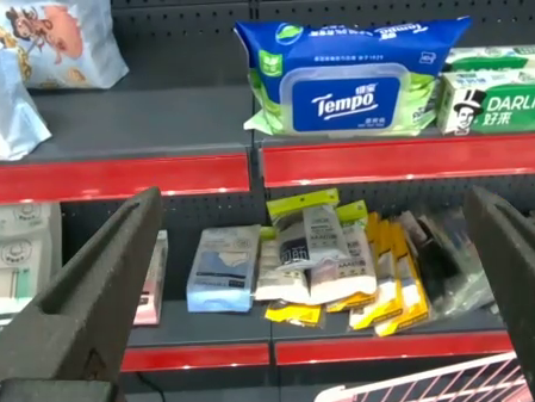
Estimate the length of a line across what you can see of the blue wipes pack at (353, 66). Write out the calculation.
Actual size ~ 9.6 cm
Endpoints: (352, 29), (355, 135)
Apparent size = sqrt((355 - 352)**2 + (135 - 29)**2) = 106 px
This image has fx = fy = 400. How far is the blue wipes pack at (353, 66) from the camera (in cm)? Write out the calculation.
Depth = focal length * actual size / apparent size = 400 * 9.6 / 106 = 36.2 cm
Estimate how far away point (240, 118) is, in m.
0.444
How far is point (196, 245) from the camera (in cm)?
84.3
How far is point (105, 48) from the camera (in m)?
0.493
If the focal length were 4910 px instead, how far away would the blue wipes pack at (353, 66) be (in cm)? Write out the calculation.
Depth = focal length * actual size / apparent size = 4910 * 9.6 / 106 = 444.7 cm
